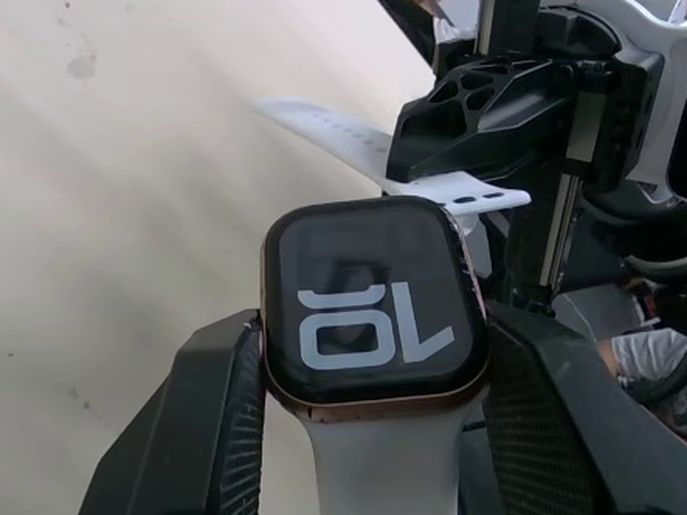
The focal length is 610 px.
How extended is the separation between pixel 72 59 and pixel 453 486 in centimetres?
18.9

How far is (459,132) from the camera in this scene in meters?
0.139

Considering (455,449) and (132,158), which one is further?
(132,158)

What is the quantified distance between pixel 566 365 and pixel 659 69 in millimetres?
126

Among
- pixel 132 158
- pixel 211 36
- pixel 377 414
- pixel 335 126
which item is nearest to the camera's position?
pixel 377 414

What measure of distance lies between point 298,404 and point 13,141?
0.137 meters

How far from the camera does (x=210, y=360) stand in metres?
0.077

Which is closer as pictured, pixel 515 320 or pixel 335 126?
pixel 515 320

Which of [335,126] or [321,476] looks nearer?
[321,476]

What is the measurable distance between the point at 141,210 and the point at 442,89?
0.110m

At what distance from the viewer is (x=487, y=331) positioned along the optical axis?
93mm

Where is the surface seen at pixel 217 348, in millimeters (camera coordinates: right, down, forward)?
(-17, 12, 80)

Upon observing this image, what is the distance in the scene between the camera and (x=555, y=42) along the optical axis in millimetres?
167

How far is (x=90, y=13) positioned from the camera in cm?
22.5

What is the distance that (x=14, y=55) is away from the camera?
18.9 cm

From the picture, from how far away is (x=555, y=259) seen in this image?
0.203 meters

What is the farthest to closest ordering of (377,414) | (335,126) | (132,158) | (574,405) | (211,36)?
1. (211,36)
2. (132,158)
3. (335,126)
4. (377,414)
5. (574,405)

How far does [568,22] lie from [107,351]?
6.07 inches

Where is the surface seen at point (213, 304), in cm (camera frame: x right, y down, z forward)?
(-4.5, 1.6, 20.6)

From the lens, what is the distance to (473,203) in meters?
0.120

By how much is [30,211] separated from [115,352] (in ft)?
0.152

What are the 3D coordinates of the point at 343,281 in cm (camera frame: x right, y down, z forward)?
(0.0, 0.4, 9.8)

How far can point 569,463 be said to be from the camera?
2.50 inches
